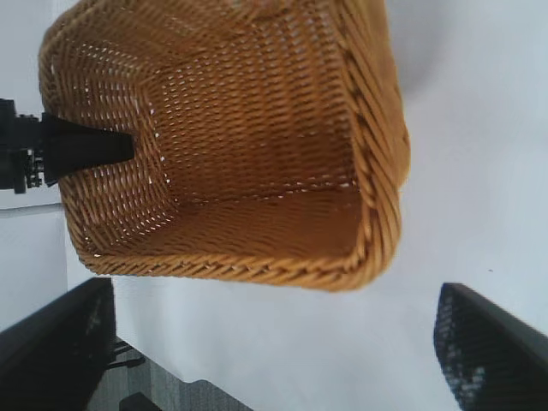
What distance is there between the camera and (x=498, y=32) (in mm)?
273

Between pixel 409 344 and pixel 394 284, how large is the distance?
0.145 ft

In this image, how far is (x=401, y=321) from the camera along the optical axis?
1.074 feet

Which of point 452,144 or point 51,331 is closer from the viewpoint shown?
point 51,331

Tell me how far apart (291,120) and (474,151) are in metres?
0.149

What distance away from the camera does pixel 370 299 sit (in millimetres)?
344

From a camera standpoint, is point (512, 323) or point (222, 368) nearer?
point (512, 323)

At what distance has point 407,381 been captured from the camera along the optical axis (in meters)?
0.327

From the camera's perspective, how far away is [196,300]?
0.495m

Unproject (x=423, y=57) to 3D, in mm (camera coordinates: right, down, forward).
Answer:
(100, -95, 303)

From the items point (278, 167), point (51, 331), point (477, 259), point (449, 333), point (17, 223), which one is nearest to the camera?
point (51, 331)

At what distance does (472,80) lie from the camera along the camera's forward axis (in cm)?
28.4

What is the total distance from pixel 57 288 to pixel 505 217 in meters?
0.705

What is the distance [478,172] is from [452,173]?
16mm

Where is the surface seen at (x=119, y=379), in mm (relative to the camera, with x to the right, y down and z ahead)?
(-773, 902, 2176)

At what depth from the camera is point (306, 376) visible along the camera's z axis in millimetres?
393

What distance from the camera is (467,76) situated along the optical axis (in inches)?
11.25

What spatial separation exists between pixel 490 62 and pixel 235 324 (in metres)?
0.330

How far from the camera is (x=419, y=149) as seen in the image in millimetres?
307

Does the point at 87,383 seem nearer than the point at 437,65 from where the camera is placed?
Yes

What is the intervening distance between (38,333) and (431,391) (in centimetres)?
29.9

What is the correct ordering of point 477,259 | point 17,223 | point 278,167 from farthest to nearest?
point 17,223, point 278,167, point 477,259

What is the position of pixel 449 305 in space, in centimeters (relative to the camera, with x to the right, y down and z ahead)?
(4.4, 2.8, 11.4)
